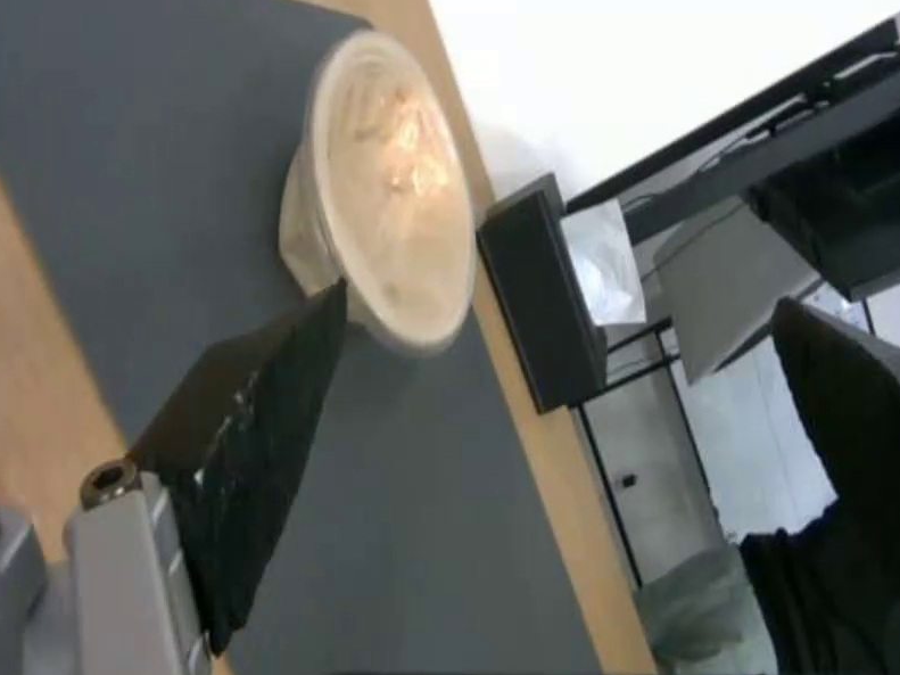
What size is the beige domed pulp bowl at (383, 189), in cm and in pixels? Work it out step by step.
True size: about 17.8 cm
Edges: (368, 329), (399, 44)
Apparent size = sqrt((399 - 368)^2 + (329 - 44)^2) = 287 px
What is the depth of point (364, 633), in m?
0.302
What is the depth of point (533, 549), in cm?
54.3
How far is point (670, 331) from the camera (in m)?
2.712
